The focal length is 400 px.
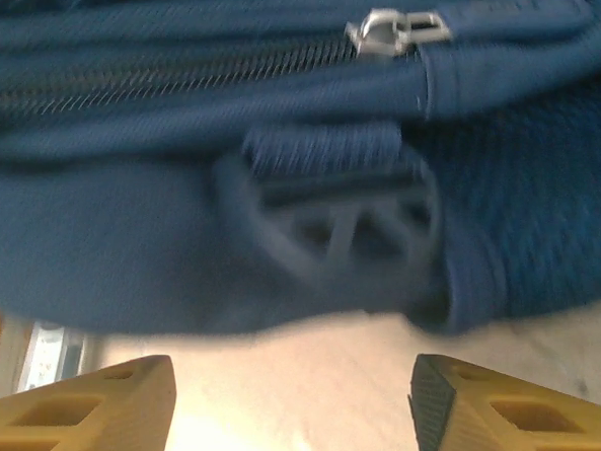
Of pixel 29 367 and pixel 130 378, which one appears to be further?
pixel 29 367

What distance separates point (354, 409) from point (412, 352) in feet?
0.11

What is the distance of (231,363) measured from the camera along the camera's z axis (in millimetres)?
191

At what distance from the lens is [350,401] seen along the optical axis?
160mm

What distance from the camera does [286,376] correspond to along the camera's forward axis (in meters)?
0.18

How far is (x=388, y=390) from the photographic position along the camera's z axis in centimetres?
15.5

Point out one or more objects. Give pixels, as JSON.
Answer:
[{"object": "plastic buckle", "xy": [335, 227]}, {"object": "bag", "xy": [173, 242]}]

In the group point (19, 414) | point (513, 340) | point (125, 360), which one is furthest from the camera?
point (125, 360)

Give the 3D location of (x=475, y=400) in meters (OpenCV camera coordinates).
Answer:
(0.031, 0.031, 0.069)

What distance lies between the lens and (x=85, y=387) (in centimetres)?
7.2

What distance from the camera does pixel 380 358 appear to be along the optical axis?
161 mm

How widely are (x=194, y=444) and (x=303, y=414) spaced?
0.197ft

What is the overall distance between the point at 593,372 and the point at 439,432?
84 millimetres

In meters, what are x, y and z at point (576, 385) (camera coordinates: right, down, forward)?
(0.090, 0.052, 0.130)

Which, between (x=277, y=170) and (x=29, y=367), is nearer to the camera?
(x=277, y=170)

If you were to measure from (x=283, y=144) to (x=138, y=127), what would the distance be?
2.5cm

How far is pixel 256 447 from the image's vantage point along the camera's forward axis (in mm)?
171

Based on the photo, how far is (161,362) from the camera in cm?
8.5
